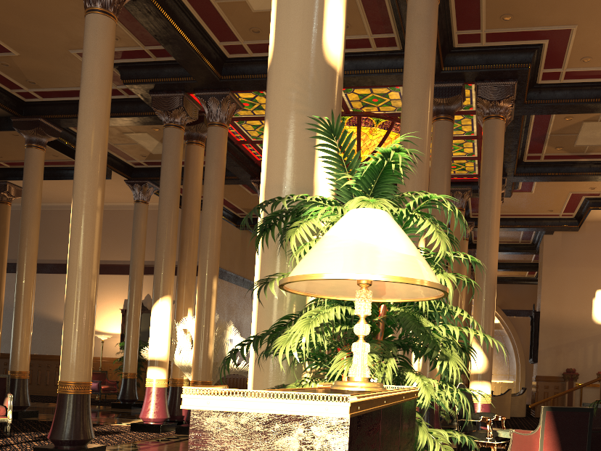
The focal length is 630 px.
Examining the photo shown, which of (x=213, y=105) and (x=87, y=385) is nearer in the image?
(x=87, y=385)

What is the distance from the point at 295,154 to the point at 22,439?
27.2 ft

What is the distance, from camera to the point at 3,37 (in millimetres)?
11387

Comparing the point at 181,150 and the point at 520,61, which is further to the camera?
the point at 181,150

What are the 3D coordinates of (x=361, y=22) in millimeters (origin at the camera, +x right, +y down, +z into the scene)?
(857, -2859, 9822)

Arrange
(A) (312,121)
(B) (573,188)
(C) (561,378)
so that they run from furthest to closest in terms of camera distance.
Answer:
(C) (561,378), (B) (573,188), (A) (312,121)

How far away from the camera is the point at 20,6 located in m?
10.4

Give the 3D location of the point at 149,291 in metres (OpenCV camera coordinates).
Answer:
(-4.80, 2.15, 20.88)

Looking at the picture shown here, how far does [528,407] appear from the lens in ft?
82.6

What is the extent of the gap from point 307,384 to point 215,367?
9.62m

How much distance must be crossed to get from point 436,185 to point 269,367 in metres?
8.12

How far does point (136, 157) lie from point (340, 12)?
46.6ft

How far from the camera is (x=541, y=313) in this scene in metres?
19.4

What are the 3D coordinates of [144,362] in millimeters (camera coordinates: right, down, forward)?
(-4932, 4356, 20337)

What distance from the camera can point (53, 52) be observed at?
38.5ft

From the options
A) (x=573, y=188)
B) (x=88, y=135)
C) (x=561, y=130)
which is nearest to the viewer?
(x=88, y=135)

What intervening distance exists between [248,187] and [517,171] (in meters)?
7.43

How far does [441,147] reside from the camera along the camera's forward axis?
10514 millimetres

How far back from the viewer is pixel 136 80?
11830 millimetres

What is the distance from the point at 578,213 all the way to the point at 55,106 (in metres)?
13.8

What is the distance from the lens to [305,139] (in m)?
2.93

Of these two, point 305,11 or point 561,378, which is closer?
point 305,11

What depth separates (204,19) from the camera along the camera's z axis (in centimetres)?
1023
